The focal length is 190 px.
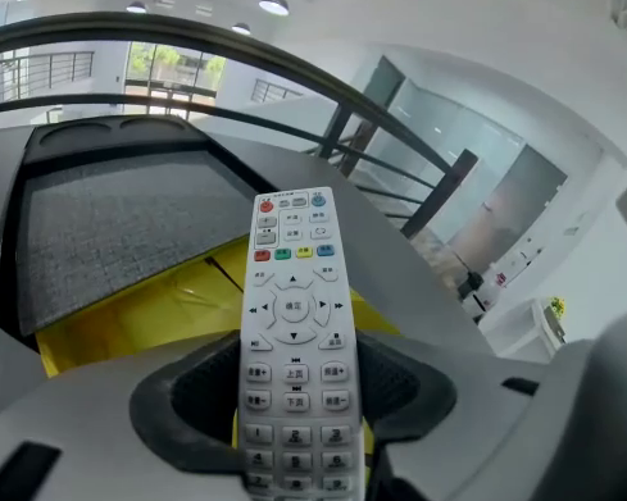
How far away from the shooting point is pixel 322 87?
0.52 metres

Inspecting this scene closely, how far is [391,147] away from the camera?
446.3 centimetres

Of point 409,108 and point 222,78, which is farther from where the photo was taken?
point 222,78

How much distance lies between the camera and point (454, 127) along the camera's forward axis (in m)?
3.31

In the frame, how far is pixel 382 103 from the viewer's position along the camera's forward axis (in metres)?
3.80

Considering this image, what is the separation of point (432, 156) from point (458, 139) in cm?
358.2

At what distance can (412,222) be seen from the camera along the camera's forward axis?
6.635 feet

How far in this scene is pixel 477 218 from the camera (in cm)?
323.3

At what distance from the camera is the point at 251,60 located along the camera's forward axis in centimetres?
38.1

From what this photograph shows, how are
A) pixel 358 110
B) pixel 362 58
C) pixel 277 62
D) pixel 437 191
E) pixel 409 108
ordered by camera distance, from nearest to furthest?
1. pixel 277 62
2. pixel 358 110
3. pixel 437 191
4. pixel 362 58
5. pixel 409 108

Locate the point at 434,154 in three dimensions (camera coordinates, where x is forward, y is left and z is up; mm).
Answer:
(1153, -851, 651)

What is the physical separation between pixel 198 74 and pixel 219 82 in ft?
3.11

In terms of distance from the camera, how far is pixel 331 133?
778mm

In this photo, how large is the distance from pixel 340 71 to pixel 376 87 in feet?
2.91

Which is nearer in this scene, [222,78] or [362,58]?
[362,58]

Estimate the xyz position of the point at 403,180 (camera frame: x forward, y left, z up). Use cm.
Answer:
(452.7, -229.3, 174.8)

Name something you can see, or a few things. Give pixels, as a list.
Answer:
- grey lined floor (119,223)
- white remote control (295,327)

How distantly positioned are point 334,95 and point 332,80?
0.182 ft
